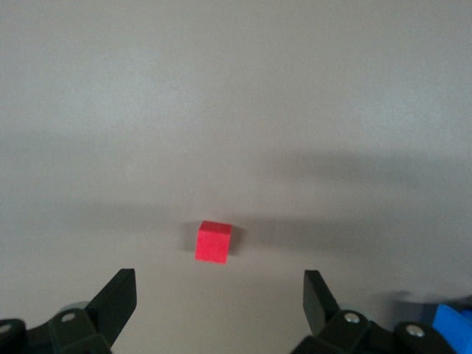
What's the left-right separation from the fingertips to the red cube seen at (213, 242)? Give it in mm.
Left 17 millimeters.
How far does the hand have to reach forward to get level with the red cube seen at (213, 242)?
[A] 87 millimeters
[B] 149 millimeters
B
